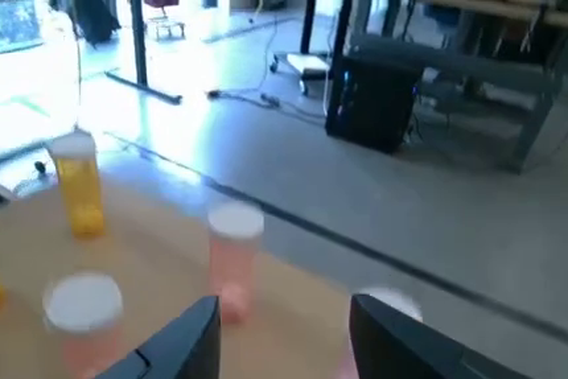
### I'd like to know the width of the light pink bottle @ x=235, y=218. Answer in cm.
Around 2.2 cm

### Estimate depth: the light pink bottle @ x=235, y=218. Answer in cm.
Around 19.8 cm

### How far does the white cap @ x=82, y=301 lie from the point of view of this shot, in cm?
Around 15.3 cm

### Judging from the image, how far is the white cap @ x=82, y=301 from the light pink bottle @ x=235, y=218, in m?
Around 0.077 m

